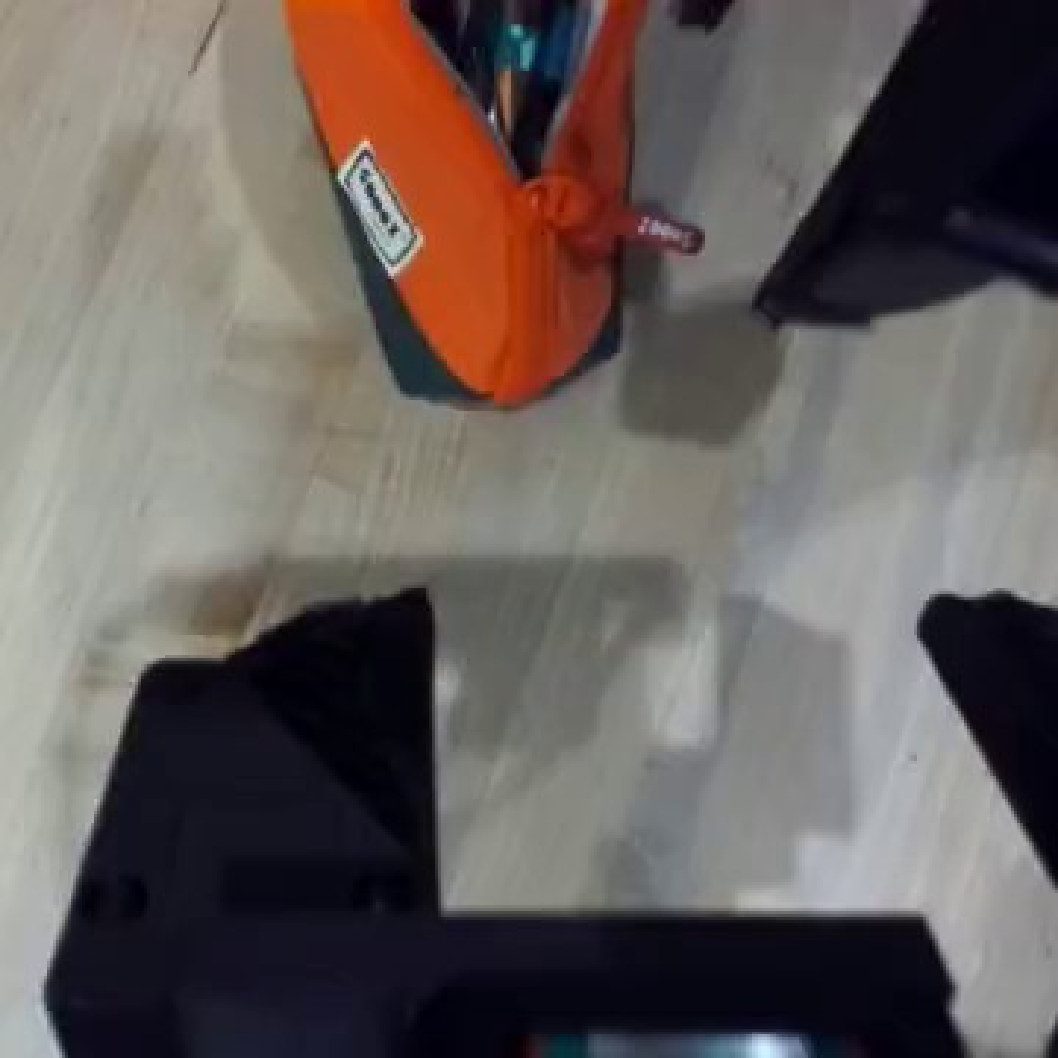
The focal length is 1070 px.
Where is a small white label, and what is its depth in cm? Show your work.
Pixel: (392, 230)
Opposite edges: (349, 157), (407, 259)
Span in pixels = sqrt((407 - 349)**2 + (259 - 157)**2) = 117 px
Physical span ~ 3.7 cm
Depth = focal length * physical span / span in pixels = 1070 * 3.7 / 117 = 33.8 cm
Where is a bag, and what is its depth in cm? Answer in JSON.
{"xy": [483, 245], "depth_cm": 29.2}
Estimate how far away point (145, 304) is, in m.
0.364
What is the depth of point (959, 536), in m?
0.361
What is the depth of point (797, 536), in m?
0.359
